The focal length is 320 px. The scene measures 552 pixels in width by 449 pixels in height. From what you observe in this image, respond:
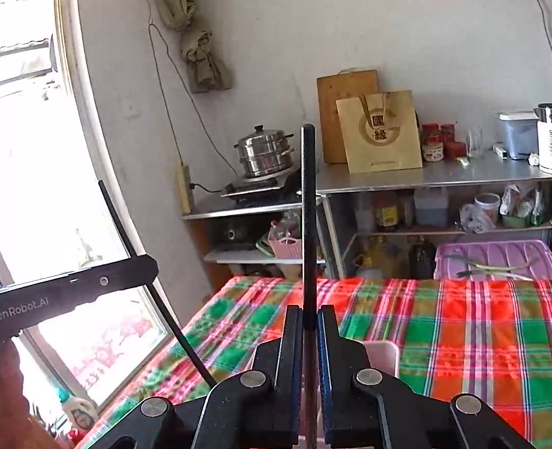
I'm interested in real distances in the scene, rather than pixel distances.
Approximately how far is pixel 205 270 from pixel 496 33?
73.24 inches

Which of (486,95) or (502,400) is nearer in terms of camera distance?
(502,400)

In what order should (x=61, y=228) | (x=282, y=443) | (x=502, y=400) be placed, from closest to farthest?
(x=282, y=443) < (x=502, y=400) < (x=61, y=228)

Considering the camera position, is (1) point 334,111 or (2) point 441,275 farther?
(1) point 334,111

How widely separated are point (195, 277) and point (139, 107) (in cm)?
89.4

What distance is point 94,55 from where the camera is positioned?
3.573 ft

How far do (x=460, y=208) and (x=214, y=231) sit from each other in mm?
1253

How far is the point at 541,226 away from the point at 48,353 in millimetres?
2177

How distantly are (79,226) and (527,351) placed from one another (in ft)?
7.630

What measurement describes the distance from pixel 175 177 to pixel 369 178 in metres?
0.910

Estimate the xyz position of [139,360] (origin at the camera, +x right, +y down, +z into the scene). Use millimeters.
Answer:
(-717, 685, 1426)

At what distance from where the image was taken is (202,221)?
1.639 meters

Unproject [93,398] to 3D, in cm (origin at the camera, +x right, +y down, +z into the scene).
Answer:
(-87.7, 79.0, 114.5)

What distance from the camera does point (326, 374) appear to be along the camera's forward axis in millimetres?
79

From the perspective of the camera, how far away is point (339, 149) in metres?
1.498

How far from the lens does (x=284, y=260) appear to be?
4.597 ft

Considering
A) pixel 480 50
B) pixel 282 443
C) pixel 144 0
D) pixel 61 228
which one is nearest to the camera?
pixel 282 443

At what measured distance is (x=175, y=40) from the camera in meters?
1.439

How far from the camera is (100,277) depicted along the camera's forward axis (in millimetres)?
157

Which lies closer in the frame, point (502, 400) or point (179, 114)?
point (502, 400)

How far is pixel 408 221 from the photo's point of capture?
141.6 centimetres

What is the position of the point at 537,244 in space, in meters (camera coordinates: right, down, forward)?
(1.123, 0.078, 1.031)

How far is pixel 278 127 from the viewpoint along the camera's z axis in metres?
1.660
